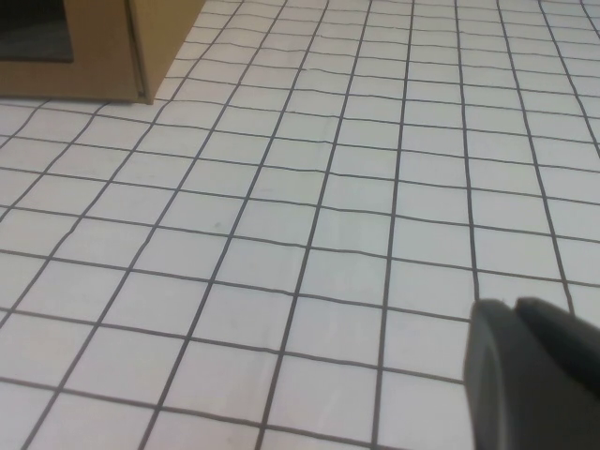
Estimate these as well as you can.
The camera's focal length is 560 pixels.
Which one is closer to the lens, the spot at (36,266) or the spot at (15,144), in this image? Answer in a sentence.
The spot at (36,266) is closer to the camera.
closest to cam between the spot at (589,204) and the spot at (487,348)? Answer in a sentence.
The spot at (487,348) sits closer.
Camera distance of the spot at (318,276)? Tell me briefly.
Estimated at 311mm.
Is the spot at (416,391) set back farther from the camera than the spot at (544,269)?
No.
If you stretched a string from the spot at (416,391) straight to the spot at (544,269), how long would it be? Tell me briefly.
114mm or so.
